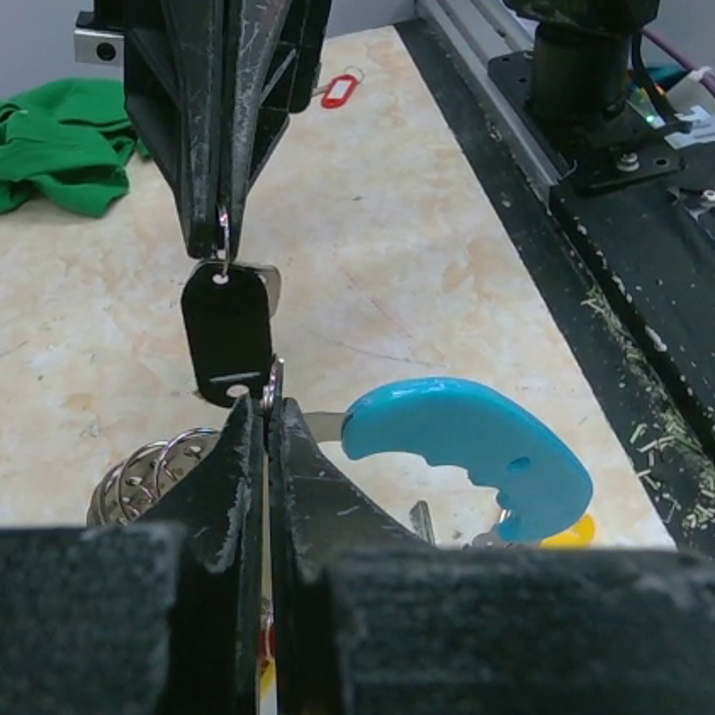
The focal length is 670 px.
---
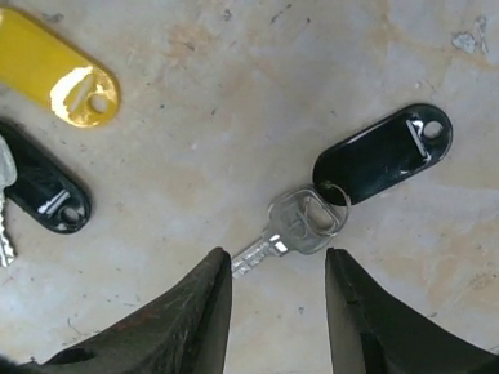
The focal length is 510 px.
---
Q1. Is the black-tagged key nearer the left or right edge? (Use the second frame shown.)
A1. Right.

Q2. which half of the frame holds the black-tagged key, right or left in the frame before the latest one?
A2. Left.

